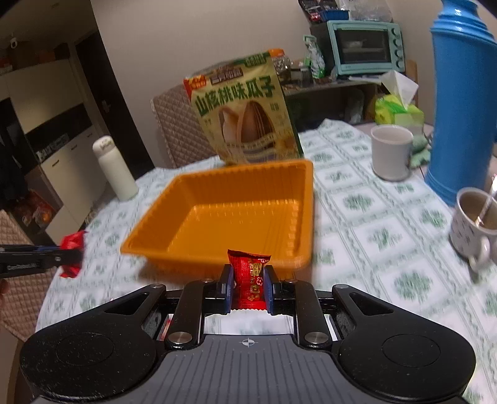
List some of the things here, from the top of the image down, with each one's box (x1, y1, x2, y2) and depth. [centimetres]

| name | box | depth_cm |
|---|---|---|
| teal toaster oven | [310, 20, 405, 76] | 86.3 |
| clear plastic jar | [268, 48, 291, 84] | 99.6 |
| sunflower seed bag | [184, 53, 303, 164] | 41.7 |
| brown quilted chair | [151, 85, 217, 168] | 116.9 |
| green tissue pack | [375, 94, 424, 135] | 47.5 |
| plain white cup | [371, 125, 413, 181] | 32.6 |
| white bottle | [93, 135, 139, 201] | 52.6 |
| orange plastic bin | [121, 159, 313, 278] | 41.1 |

